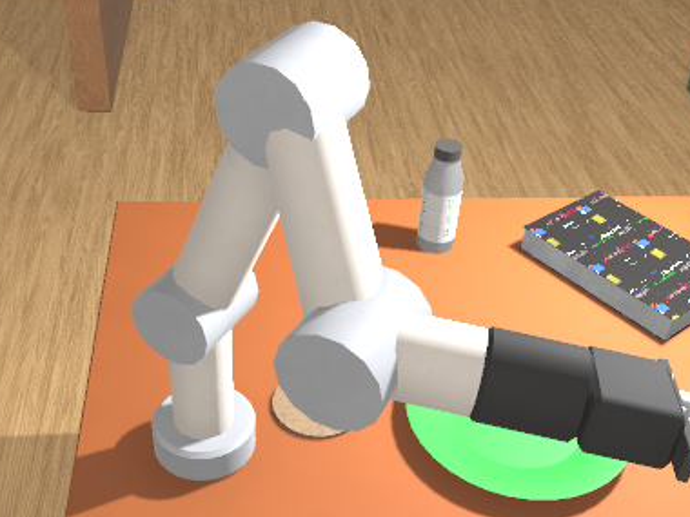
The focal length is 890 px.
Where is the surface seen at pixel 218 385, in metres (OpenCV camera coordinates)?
(-0.100, 0.101, 0.705)

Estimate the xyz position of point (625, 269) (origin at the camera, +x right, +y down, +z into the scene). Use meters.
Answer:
(0.307, 0.012, 0.968)

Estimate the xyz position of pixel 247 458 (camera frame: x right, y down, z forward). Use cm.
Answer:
(-8.3, 17.1, 75.5)

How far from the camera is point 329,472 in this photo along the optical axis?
2.479ft

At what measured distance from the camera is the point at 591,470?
75.5 centimetres

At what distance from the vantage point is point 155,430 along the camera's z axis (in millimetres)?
740

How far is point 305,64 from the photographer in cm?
50.5

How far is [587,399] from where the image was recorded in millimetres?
468

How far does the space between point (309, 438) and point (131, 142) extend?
1814mm

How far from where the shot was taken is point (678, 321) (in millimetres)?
919

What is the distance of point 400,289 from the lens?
49.9 cm

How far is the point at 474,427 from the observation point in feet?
2.63

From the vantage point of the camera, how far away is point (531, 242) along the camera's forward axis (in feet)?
3.37
